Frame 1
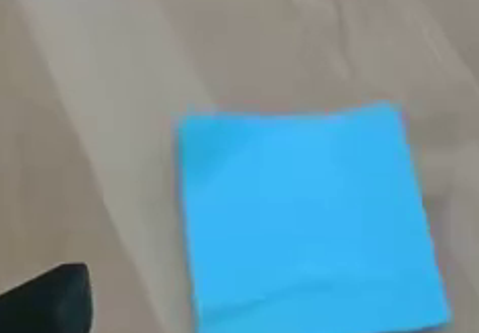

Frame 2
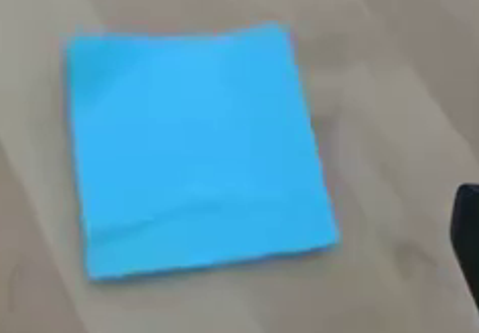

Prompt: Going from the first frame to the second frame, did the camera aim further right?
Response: Yes.

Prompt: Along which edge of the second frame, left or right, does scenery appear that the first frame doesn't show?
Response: Right.

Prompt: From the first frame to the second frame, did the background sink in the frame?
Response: No.

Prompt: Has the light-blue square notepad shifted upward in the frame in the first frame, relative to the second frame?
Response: No.

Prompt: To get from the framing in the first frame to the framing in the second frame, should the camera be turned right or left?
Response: Right.

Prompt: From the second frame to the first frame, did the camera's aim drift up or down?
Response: Up.

